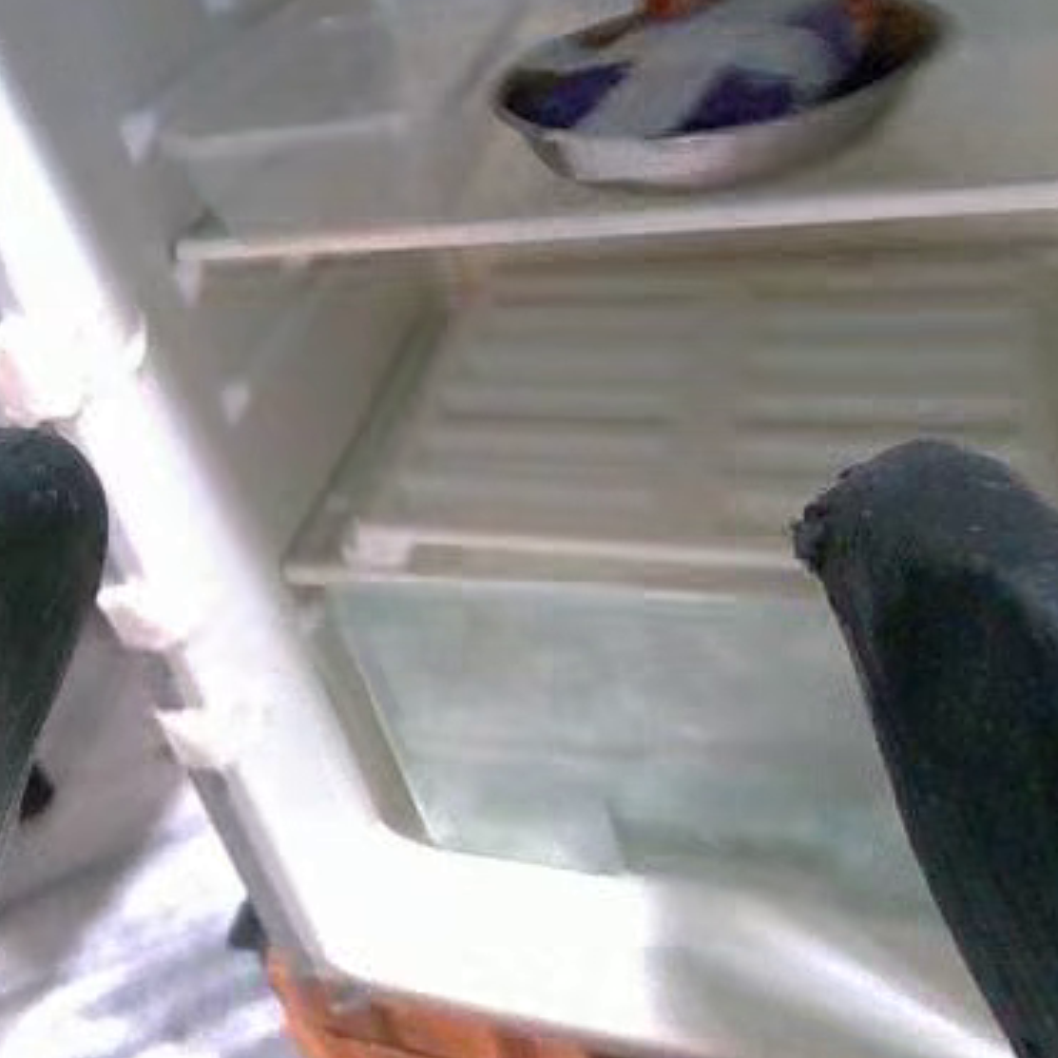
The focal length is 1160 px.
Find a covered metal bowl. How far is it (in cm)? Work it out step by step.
Pixel: (714, 61)
Endpoints: (501, 75), (897, 96)
Apparent size = sqrt((897 - 501)**2 + (96 - 75)**2) = 397 px
True size ~ 15.0 cm
Distance = focal length * true size / apparent size = 1160 * 15.0 / 397 = 43.8 cm
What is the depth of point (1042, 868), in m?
0.07
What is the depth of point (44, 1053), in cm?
89.7
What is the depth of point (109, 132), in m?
0.43
